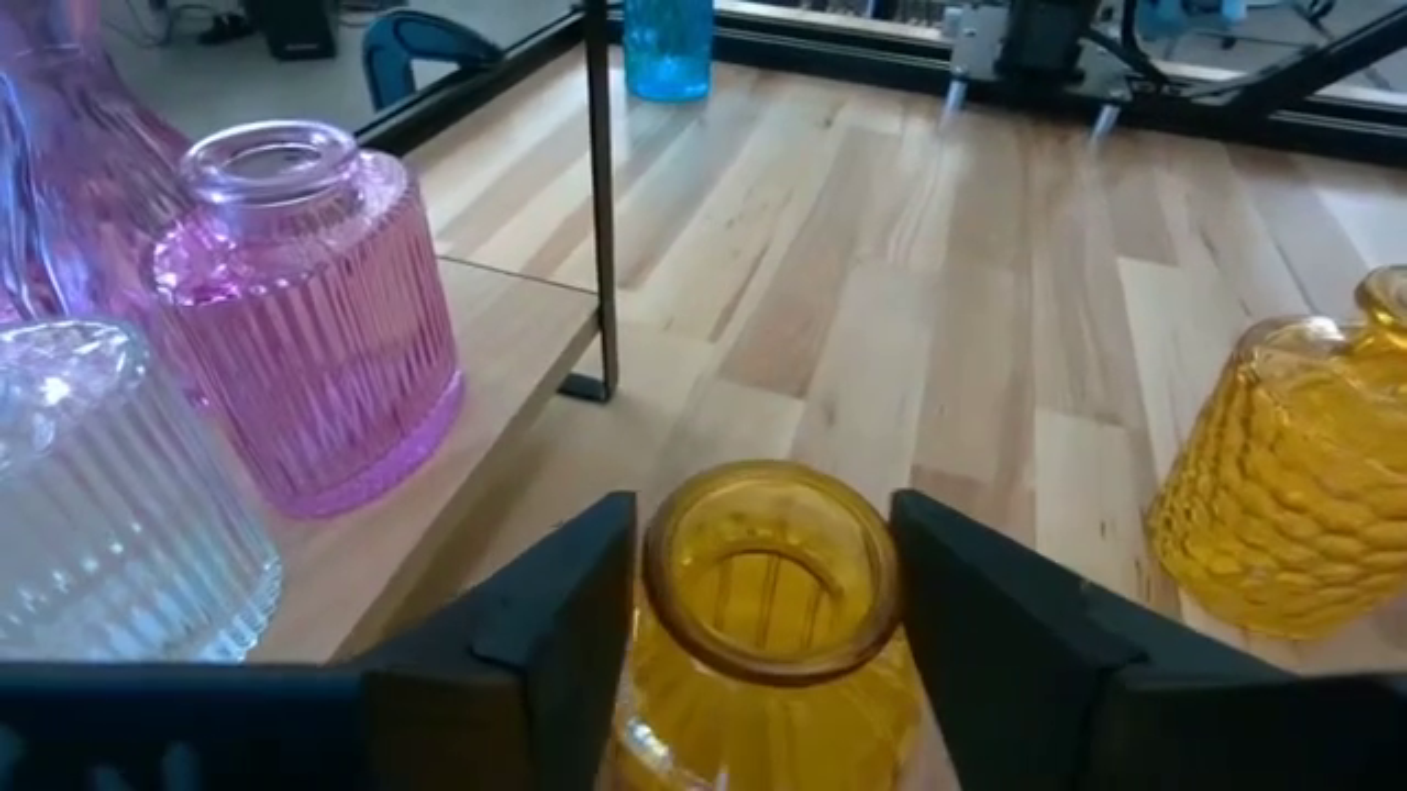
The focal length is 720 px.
Is the pink vase seen at [295, 271] less than 3 cm wide? No.
one word, left or right: which side of the blue vase seen at [651, 67] is the pink vase seen at [295, 271] on in the picture? Left.
The amber vase seen at [770, 688] is the target. Which way does the pink vase seen at [295, 271] have to move in the image to reach it, right or left? Right.
which direction in depth does the blue vase seen at [651, 67] travel to get to the amber vase seen at [770, 688]: farther from the camera or closer to it? Closer.
compared to the pink vase seen at [295, 271], is the amber vase seen at [770, 688] farther from or closer to the camera? Closer.
